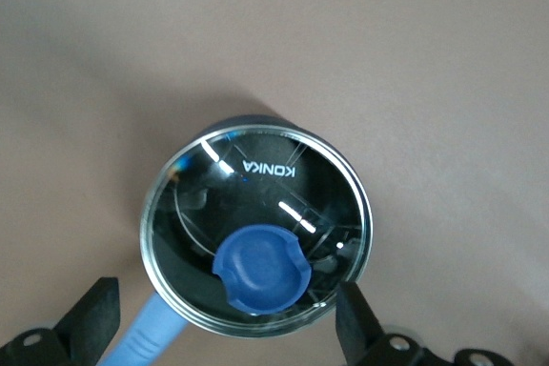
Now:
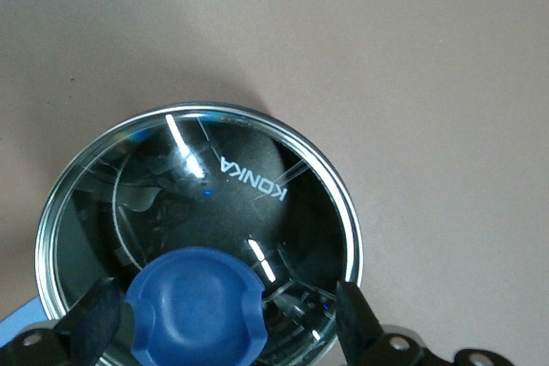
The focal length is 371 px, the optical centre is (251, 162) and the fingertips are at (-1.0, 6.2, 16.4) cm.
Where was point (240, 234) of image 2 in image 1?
[274, 208]
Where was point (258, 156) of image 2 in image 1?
[268, 151]
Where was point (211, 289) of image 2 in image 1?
[265, 249]
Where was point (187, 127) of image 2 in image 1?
[213, 147]
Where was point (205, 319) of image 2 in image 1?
[268, 269]
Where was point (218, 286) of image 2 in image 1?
[269, 246]
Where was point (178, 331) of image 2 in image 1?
[253, 281]
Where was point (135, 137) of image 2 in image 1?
[181, 168]
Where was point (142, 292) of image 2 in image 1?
[222, 264]
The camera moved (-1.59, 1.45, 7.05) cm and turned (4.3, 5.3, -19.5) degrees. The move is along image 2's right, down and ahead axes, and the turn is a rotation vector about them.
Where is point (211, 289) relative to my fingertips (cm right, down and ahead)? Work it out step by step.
Same point in image 1: (265, 249)
Lens distortion: small
Without the rotation = (265, 249) rotated by (-4.3, -5.3, 19.5) degrees = (196, 273)
Parallax in y = 273 − 289 = -16 px
Pixels from centre = 273 − 162 = 111 px
Depth = (focal length × move down − pixels from centre × move ahead) / parallax = (371 × 1.45 − 111 × 7.05) / (-16) = (537.95 − 782.55) / (-16) = -244.6 / (-16) = 15.3 cm
Right of the camera = (x − centre x) × depth / focal length = (211 − 251) × 15.3 / 371 = -1.6 cm
Down from the camera = (y − centre y) × depth / focal length = (289 − 162) × 15.3 / 371 = 5.2 cm
Offset = (right, down, depth) − fingertips = (-1.6, 5.2, 15.3) − (-1.0, 6.2, 16.4) = (-0.6, -1.0, -1.1) cm
Between the fingers? maybe
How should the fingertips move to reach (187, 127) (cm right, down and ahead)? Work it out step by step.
Same point in image 1: (213, 147)
Lens distortion: small
Without the rotation = (213, 147) rotated by (-4.3, -5.3, 19.5) degrees = (181, 157)
Parallax in y = 157 − 127 = 30 px
Pixels from centre = 157 − 162 = -5 px
Depth = (focal length × move down − pixels from centre × move ahead) / parallax = (371 × 1.45 − (-5) × 7.05) / 30 = (537.95 − (-35.25)) / 30 = 573.2 / 30 = 19.1 cm
Right of the camera = (x − centre x) × depth / focal length = (187 − 251) × 19.1 / 371 = -3.3 cm
Down from the camera = (y − centre y) × depth / focal length = (127 − 162) × 19.1 / 371 = -1.8 cm
Offset = (right, down, depth) − fingertips = (-3.3, -1.8, 19.1) − (-1.0, 6.2, 16.4) = (-2.3, -8.0, 2.7) cm
Between the fingers? no
